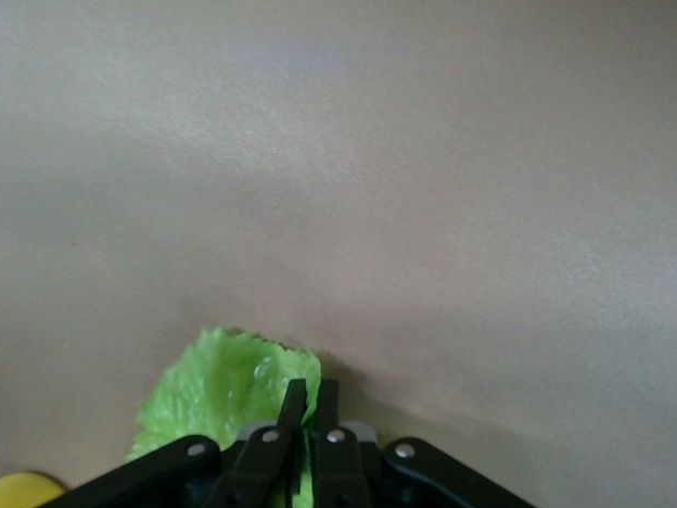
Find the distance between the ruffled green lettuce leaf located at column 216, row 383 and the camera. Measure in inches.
6.4 inches.
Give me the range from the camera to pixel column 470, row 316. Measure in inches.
6.3 inches.
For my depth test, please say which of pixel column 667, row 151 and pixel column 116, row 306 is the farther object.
Pixel column 116, row 306.
